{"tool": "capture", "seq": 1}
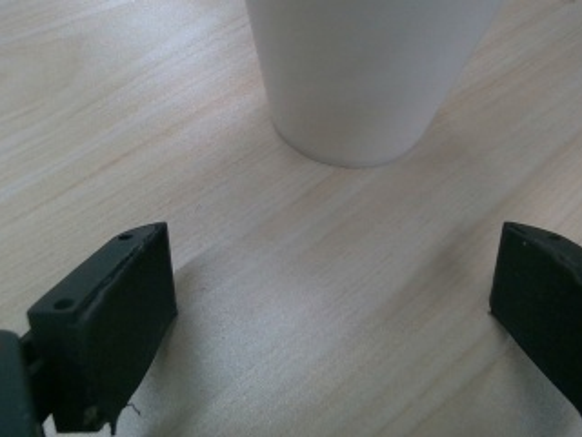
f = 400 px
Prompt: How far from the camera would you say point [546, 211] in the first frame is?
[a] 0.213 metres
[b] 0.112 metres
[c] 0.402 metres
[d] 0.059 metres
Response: [b] 0.112 metres

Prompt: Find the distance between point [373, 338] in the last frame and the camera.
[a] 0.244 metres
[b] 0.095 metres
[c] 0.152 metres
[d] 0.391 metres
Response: [b] 0.095 metres

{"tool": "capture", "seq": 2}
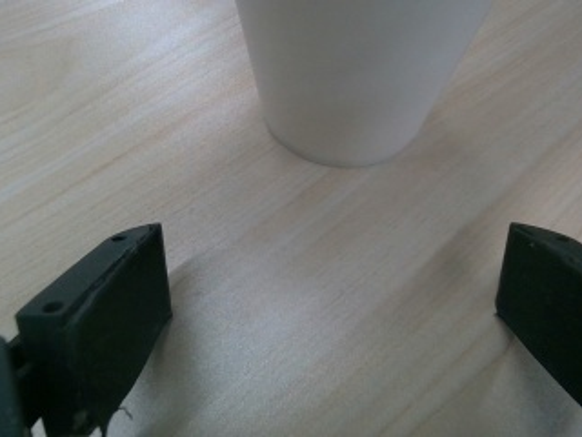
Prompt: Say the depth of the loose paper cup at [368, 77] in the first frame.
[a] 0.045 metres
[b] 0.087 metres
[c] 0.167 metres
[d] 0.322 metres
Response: [b] 0.087 metres

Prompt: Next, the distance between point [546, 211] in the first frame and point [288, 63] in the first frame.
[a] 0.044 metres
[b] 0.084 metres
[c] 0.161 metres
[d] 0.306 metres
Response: [b] 0.084 metres

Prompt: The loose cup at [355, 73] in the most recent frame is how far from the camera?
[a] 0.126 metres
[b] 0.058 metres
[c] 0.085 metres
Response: [c] 0.085 metres

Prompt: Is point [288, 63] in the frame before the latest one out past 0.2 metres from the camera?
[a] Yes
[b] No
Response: [b] No

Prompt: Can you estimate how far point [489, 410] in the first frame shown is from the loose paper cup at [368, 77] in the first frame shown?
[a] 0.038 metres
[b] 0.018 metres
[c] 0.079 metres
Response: [c] 0.079 metres

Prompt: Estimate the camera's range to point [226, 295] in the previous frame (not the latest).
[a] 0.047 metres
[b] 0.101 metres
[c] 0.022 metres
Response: [b] 0.101 metres

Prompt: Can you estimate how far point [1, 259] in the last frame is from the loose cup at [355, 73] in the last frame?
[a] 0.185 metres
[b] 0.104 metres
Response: [b] 0.104 metres

